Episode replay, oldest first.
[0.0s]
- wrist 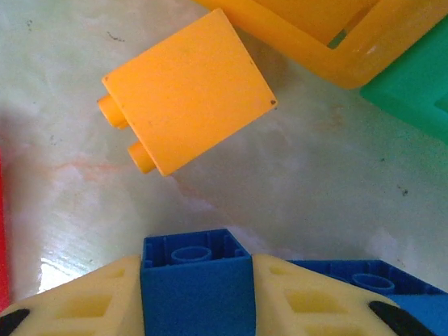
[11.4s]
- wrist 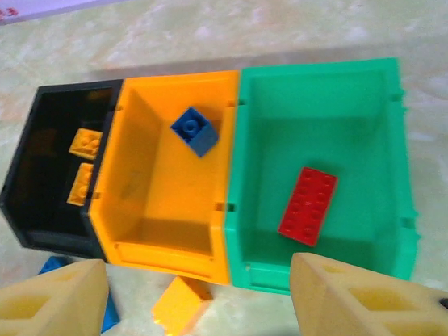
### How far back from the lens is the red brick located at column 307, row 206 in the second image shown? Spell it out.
Twenty-seven centimetres.

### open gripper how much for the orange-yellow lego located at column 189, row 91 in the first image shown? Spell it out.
Four centimetres.

